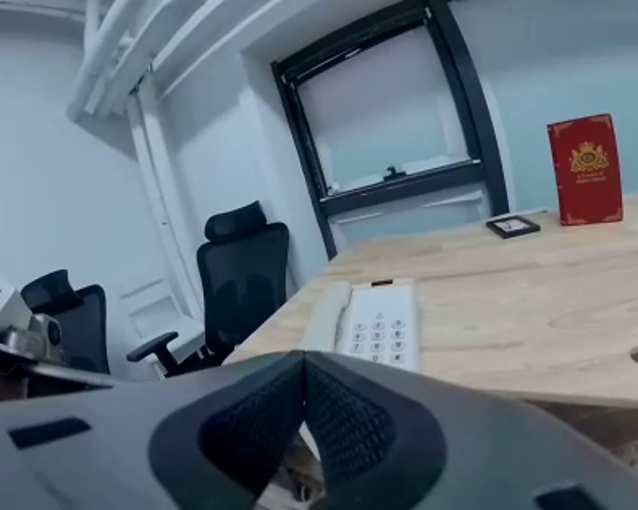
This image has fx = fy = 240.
What's farther from the viewpoint: the surface at (x=475, y=281) or the surface at (x=491, y=70)? Answer in a sentence.
I think the surface at (x=491, y=70).
What's the distance to the surface at (x=528, y=254) from the camera position? Give it in cm. Answer in a sentence.
Its depth is about 45.4 centimeters.
Do you think the telephone or the surface at (x=283, y=170) is closer to the camera? Answer in a sentence. It may not be in the frame, in which case answer none.
The telephone is nearer the lens.
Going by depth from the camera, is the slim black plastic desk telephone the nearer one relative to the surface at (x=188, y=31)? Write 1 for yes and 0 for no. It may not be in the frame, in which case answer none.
none
